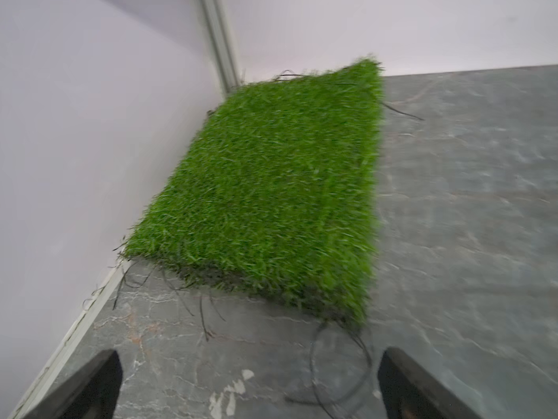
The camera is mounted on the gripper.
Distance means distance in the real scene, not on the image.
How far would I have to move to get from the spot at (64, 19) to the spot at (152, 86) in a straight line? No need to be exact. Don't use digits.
five inches
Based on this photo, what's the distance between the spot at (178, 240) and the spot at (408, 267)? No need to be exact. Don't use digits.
eight inches
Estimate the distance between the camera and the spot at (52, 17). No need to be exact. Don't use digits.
nine inches
